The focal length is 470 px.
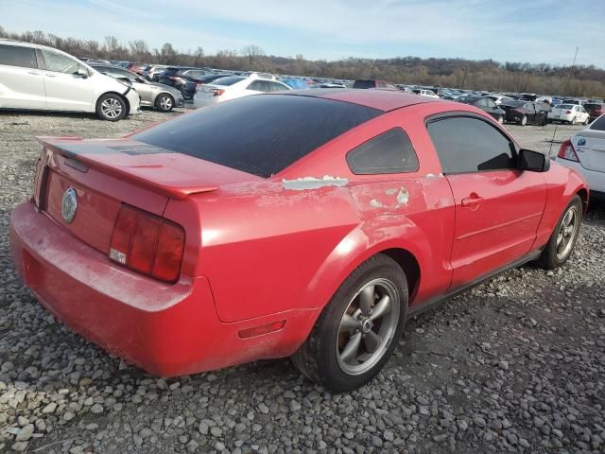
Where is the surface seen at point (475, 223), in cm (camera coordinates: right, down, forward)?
(107, -2, 291)

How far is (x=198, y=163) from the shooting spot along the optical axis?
7.39 ft

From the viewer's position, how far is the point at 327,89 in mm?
3271

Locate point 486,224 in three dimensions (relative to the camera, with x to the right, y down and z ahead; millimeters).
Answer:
(1178, -15, 3021)

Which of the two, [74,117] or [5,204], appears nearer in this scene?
[5,204]

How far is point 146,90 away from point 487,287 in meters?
14.0

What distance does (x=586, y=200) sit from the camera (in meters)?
4.63

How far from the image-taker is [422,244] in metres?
2.54

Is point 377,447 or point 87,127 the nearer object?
point 377,447

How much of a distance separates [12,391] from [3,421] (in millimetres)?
204

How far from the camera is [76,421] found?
2.08m

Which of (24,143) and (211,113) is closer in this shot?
(211,113)

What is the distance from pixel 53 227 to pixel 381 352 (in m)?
1.77

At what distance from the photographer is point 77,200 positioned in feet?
6.87

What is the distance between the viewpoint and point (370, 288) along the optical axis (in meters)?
2.40

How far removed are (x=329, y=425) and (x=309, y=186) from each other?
1114 millimetres

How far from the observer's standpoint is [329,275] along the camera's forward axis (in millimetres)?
2092

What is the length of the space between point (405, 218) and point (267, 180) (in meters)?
0.78

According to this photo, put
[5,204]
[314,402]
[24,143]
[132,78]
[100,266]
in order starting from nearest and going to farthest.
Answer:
[100,266], [314,402], [5,204], [24,143], [132,78]

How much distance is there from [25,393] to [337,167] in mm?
1808

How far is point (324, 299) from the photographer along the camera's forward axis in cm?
212

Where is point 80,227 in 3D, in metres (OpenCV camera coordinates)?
(-0.97, 0.00, 2.07)

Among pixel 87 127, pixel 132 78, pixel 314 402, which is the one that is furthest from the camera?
pixel 132 78
